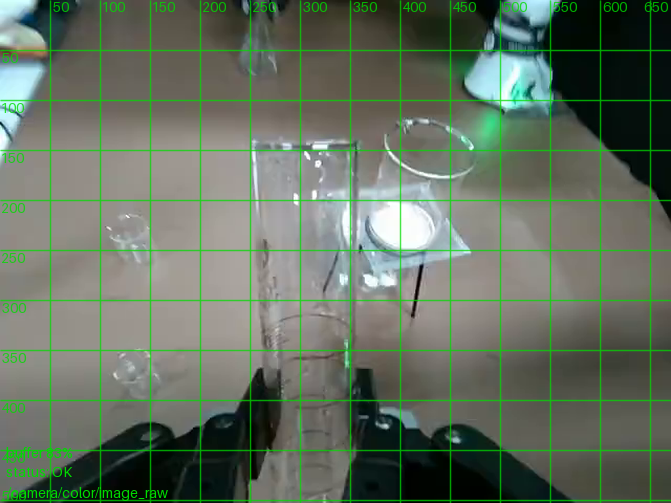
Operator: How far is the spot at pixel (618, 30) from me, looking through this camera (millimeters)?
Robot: About 864mm
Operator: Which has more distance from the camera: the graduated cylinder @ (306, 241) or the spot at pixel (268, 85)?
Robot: The spot at pixel (268, 85)
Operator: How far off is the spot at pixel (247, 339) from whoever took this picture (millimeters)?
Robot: About 514mm
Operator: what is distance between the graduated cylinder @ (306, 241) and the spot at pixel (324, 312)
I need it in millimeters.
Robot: About 24mm
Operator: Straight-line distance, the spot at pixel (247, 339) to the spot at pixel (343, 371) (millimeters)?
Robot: About 403mm
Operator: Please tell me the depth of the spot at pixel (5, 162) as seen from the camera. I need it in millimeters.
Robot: About 650mm
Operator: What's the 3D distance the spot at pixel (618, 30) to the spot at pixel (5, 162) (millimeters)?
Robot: About 1202mm
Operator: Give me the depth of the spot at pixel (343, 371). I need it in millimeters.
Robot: About 134mm
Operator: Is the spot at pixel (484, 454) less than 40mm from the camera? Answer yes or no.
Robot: No
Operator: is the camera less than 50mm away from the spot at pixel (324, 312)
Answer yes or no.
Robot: No
